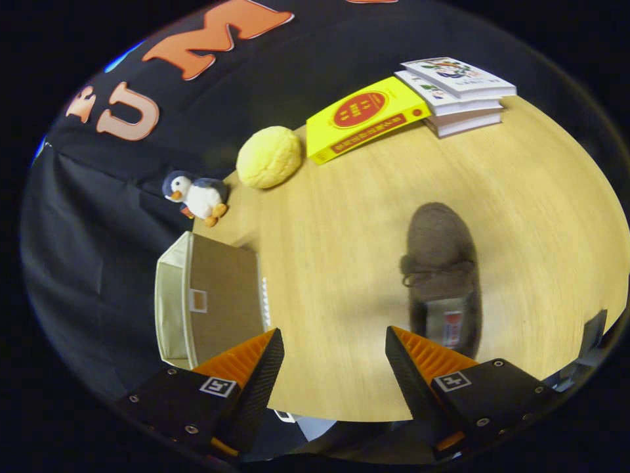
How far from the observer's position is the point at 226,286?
1.132 ft

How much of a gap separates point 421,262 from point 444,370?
15.2 centimetres

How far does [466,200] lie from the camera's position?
25.4 centimetres

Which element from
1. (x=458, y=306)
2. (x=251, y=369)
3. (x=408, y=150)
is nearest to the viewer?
(x=251, y=369)

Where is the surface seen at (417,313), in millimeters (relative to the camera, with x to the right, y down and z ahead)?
(107, 92, 196)

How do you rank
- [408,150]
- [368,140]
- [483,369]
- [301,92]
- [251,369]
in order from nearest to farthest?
[483,369] → [251,369] → [408,150] → [368,140] → [301,92]

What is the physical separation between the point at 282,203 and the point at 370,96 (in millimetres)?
343

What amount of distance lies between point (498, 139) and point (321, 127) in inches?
14.76

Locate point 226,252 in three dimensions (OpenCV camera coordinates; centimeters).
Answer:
(-16.5, 3.3, 37.9)

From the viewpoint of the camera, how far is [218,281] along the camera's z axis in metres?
0.335

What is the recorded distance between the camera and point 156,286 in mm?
375

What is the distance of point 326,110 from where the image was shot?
448mm

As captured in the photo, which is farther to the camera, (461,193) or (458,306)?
(461,193)

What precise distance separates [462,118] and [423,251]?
299 millimetres

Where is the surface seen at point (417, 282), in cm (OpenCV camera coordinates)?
(10.3, 5.3, 19.6)

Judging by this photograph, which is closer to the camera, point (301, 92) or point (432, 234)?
point (432, 234)

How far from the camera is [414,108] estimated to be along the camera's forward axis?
0.930 feet

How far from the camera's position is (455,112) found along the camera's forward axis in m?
0.251

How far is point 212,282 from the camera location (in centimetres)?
32.2

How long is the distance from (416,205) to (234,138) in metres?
0.672

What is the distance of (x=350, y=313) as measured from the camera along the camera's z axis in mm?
298

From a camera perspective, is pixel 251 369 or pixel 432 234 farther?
pixel 432 234

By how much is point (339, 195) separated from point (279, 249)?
17.0 centimetres
